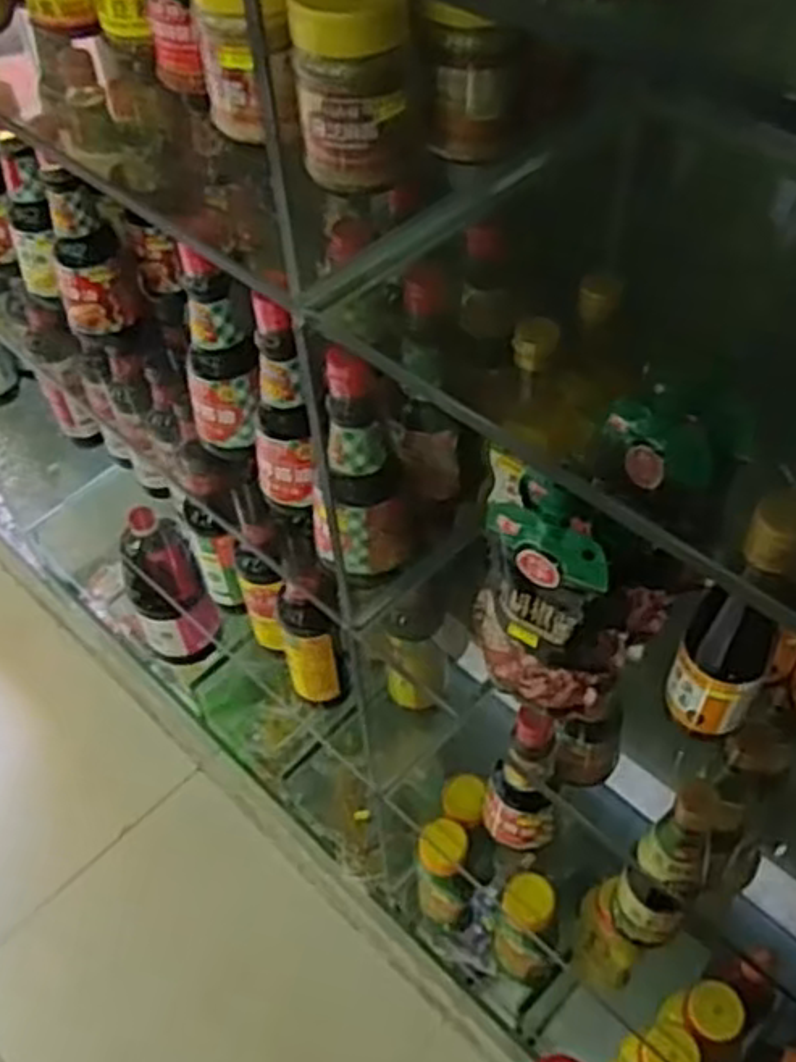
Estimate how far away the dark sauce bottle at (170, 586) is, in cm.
137.0
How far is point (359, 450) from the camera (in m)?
0.665
